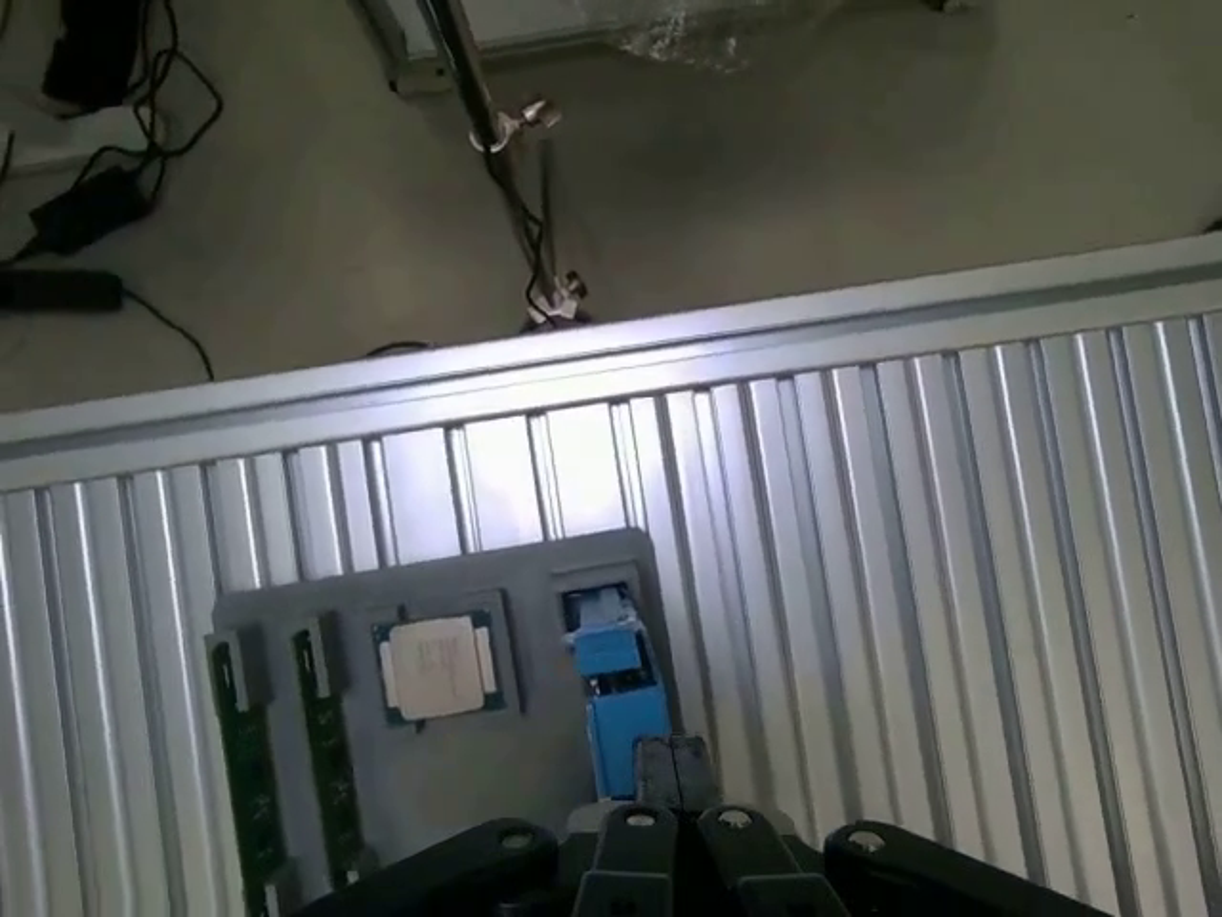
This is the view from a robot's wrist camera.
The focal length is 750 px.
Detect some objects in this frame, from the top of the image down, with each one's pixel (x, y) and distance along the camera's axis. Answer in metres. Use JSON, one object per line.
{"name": "metal pole", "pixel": [455, 42], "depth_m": 0.335}
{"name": "white power strip", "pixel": [67, 144], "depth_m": 1.182}
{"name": "black power adapter", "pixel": [111, 199], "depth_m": 1.191}
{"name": "green RAM module", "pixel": [317, 669], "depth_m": 0.319}
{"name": "blue connector", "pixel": [627, 702], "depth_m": 0.190}
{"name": "green RAM module", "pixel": [243, 721], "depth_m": 0.325}
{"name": "gray plastic tray", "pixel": [529, 759], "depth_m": 0.340}

